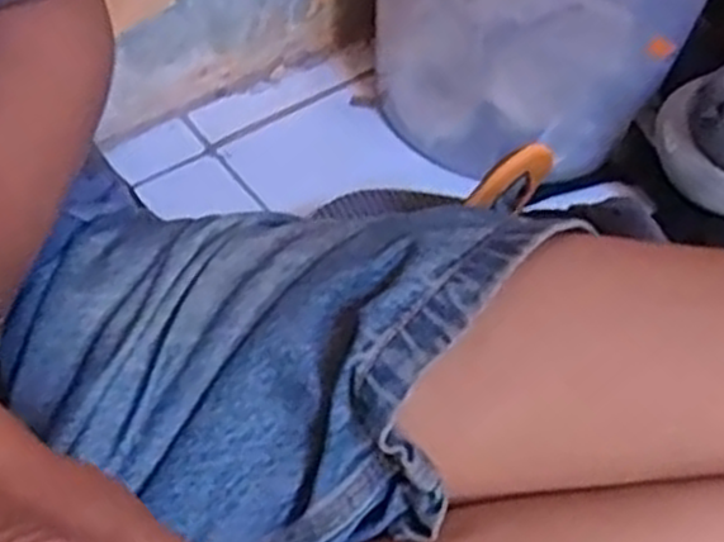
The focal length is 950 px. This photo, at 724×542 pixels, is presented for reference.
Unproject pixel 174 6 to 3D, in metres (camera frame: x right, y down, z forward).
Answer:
(-0.126, -0.177, 0.624)

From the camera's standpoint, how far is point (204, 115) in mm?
696

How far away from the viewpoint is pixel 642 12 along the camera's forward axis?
2.004 ft

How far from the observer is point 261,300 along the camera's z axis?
372mm

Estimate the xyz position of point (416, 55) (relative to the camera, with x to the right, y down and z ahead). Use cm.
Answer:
(3.6, -14.7, 63.8)

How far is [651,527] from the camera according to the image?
322 millimetres

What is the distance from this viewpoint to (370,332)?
32.8 centimetres

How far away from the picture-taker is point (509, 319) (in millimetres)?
364

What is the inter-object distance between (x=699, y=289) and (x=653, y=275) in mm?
18

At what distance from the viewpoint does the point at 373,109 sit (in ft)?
2.336

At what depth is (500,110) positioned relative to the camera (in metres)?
0.631

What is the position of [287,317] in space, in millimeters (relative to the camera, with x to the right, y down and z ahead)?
(-29, 17, 358)

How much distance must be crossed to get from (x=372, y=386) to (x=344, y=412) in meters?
0.019

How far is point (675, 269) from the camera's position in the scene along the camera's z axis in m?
0.371

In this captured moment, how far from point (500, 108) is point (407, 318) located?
1.081ft
